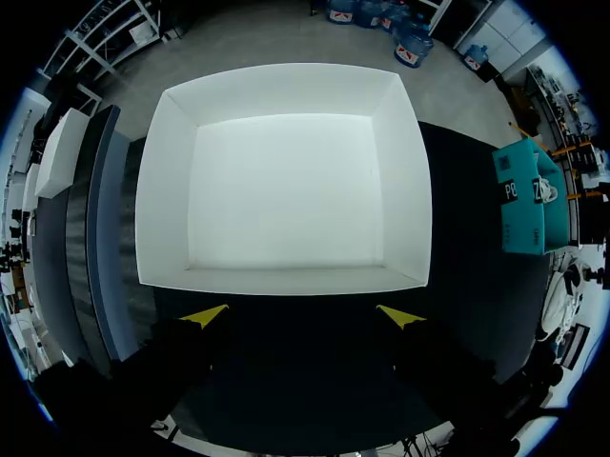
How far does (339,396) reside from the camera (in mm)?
347

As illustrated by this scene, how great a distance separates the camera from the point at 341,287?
9.06 inches

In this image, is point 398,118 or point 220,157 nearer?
point 398,118

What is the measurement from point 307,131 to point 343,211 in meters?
0.166

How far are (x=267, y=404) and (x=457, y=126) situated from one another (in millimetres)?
836

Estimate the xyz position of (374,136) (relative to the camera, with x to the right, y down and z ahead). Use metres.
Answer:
(0.139, -0.191, 0.346)

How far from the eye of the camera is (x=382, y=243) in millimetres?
346

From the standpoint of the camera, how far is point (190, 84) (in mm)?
215

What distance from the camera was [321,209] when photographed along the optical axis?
1.133ft

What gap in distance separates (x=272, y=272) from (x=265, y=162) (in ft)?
0.639

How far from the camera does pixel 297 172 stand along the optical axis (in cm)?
34.5

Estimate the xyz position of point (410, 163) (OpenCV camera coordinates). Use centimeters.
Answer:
(14.8, -9.7, 23.8)

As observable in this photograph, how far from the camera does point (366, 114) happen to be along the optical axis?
1.112 ft

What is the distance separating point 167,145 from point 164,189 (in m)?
0.077

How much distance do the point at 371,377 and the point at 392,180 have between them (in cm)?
41.2

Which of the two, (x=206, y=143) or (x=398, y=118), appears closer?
(x=398, y=118)

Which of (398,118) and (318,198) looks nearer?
(398,118)

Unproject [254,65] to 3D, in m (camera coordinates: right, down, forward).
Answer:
(-0.111, -0.385, 0.330)

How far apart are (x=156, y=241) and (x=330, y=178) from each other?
30.6 centimetres

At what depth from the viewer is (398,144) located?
0.852ft

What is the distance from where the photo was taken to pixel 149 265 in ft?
0.727
